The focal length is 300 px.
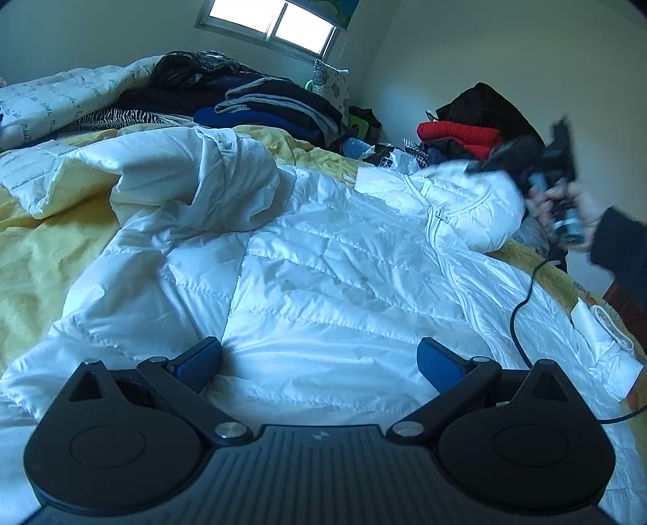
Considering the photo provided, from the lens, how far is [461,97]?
4.890 feet

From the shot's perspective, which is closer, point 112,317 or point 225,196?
point 112,317

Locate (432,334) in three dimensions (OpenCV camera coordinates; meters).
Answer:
(0.074, 0.044, 0.185)

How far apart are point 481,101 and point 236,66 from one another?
138.7 centimetres

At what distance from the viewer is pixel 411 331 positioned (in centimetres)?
17.6

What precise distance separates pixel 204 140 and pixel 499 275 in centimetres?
36.7

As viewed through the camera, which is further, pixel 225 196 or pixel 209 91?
pixel 209 91

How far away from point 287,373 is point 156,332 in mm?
61

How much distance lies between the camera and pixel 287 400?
113mm

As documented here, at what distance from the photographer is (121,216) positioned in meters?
0.17

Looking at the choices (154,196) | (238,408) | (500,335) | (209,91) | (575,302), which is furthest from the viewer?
(209,91)

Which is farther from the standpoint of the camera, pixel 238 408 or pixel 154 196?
pixel 154 196

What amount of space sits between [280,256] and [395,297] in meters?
0.09

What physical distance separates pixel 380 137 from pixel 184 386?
2684mm

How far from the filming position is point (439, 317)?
0.22 m

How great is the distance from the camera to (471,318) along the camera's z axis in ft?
0.79

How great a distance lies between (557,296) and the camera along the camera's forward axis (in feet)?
1.48

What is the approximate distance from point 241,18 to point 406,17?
1569 millimetres

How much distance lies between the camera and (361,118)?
2349 millimetres

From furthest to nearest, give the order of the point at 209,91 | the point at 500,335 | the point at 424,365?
the point at 209,91, the point at 500,335, the point at 424,365

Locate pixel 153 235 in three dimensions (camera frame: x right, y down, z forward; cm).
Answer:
(-10.0, -1.9, 16.2)

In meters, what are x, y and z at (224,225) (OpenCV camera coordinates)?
(-0.067, -0.029, 0.204)

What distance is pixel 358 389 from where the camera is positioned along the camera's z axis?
12.8 cm
